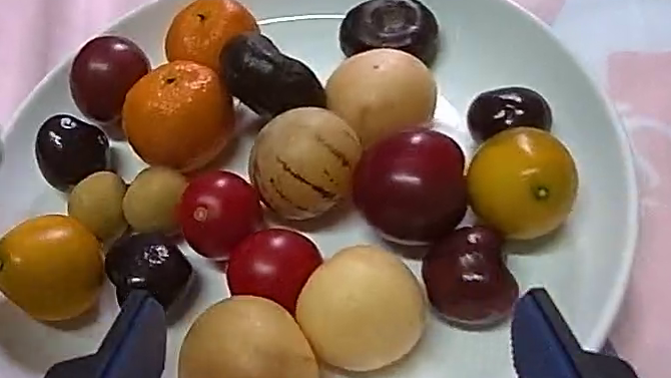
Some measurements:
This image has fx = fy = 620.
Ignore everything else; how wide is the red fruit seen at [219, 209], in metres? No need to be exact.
I'd say 0.03 m.
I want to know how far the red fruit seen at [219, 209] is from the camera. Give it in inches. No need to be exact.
It's about 8 in away.
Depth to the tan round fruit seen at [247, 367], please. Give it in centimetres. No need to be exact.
Roughly 15 cm.
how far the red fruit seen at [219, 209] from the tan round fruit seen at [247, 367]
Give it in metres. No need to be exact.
Best guess: 0.07 m.
